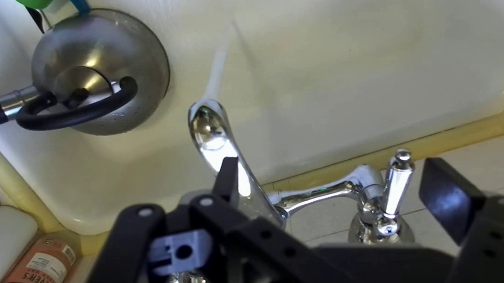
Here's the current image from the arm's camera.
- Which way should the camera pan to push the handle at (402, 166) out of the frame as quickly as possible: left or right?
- left
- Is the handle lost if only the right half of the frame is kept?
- no
